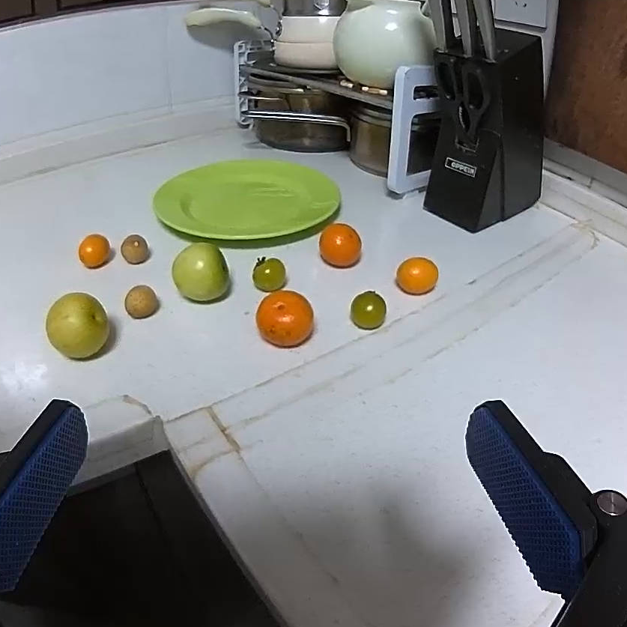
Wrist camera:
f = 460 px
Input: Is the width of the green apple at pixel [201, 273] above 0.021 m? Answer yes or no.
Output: yes
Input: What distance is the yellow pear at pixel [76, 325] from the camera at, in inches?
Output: 12.2 in
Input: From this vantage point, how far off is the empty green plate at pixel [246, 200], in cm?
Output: 56.2 cm
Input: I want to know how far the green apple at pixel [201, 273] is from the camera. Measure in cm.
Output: 37.1 cm
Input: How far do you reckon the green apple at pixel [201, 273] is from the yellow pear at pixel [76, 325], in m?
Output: 0.110 m
